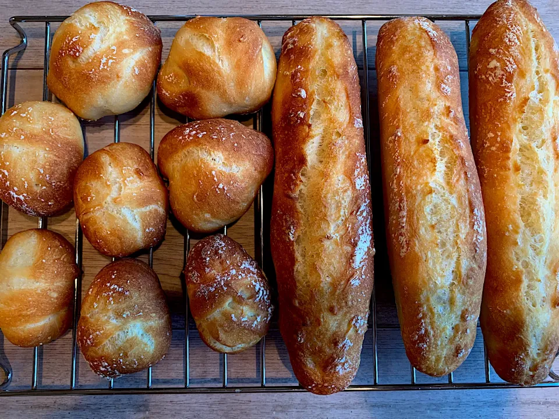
> Say the depth of the round bread roll at (124, 319). (in m) Leave out the unit.
0.356
> Estimate the distance from the camera to the bread roll at (320, 206). (in m) Leave out the unit.
0.349
> Camera-to-surface at (299, 139) range, in m? Leave out the unit.
0.359
> The round bread roll at (124, 319) and the bread roll at (320, 206): distance, in m? Leave out the unit.
0.147
> What's the camera's distance to the surface at (58, 269), in m? Leave out the unit.
0.377
> Can you tell how far the surface at (540, 247) is from the camera, in m? Leave out the unit.
0.352
> So how far away from us is the surface at (219, 50) in this picture, in m? Leave out the unit.
0.370
